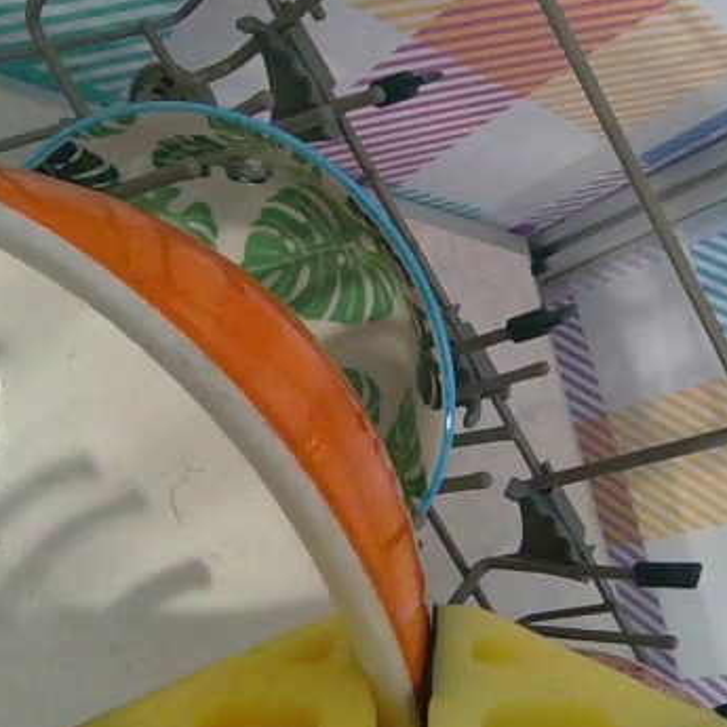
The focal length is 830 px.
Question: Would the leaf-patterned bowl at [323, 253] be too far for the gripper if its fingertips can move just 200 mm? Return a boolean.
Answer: False

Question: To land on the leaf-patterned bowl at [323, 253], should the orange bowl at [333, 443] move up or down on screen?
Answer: up

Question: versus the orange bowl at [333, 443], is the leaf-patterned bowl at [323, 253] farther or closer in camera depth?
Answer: farther

